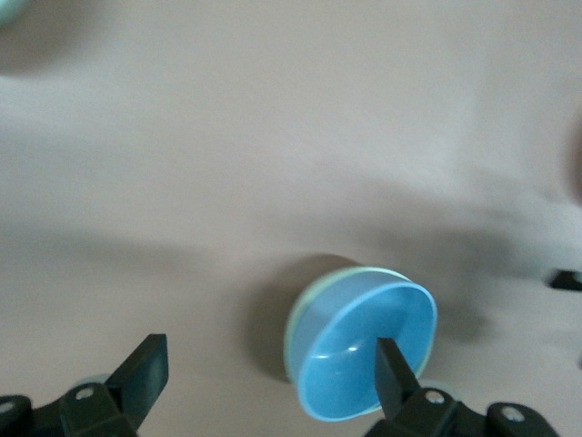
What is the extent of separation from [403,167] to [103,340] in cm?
31.3

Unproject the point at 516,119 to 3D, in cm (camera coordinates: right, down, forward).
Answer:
(23.3, -10.7, 36.5)

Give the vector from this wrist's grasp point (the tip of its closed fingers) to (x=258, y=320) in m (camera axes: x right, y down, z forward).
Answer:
(-0.023, 0.030, 0.165)

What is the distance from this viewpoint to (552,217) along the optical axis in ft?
1.299

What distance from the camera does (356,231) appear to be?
0.341 m

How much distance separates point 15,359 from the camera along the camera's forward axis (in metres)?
0.283

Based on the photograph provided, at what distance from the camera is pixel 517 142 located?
1.213 ft

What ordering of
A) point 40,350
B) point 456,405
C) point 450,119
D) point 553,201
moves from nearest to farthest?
point 456,405, point 40,350, point 450,119, point 553,201

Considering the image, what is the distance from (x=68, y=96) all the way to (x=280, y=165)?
17.2 cm

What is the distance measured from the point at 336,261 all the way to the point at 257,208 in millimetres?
92

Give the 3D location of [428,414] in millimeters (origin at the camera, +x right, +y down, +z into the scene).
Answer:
(37, 53, 96)

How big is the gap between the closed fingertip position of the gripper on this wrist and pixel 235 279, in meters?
0.160

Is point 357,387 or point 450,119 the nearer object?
point 357,387

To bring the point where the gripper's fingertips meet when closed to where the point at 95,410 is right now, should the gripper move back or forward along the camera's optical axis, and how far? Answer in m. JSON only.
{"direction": "back", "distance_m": 0.069}

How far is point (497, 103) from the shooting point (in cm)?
35.6

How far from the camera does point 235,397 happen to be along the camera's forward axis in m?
0.333

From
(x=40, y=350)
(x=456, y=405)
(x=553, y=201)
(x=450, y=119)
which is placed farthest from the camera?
(x=553, y=201)

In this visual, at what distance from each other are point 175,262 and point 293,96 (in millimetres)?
176

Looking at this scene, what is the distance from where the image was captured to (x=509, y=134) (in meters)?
0.365

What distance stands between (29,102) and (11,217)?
88mm

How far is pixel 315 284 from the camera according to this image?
1.065ft

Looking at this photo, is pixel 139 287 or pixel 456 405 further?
pixel 139 287

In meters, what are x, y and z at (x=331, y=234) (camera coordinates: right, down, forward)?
(0.036, 0.011, 0.335)

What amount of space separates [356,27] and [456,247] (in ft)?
0.781

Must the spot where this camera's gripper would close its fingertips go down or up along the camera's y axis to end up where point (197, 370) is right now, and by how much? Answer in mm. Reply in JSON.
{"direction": "down", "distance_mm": 73}

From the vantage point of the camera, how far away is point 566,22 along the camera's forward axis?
35.9 centimetres

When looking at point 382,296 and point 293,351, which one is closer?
point 293,351
